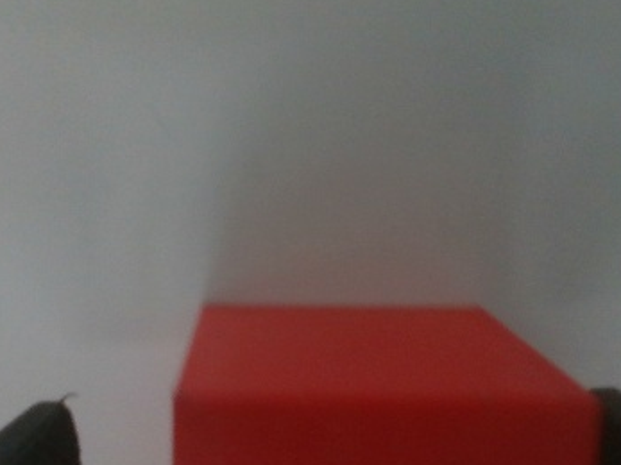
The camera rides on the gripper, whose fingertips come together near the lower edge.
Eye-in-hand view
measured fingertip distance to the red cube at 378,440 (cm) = 1.7
